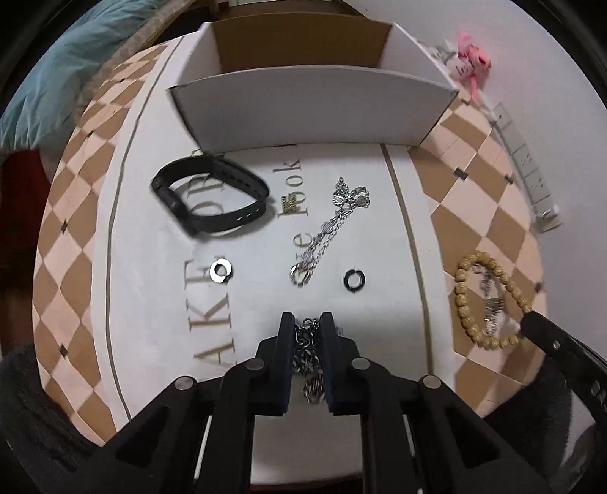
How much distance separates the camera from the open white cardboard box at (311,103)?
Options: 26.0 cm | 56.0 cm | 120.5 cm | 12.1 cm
12.1 cm
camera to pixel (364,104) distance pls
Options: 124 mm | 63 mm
124 mm
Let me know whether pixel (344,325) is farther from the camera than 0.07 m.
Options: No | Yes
Yes
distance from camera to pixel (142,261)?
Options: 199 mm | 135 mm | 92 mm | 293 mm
135 mm
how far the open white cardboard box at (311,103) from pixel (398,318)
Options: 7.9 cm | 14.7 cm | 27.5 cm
14.7 cm
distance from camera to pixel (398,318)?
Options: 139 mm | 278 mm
139 mm
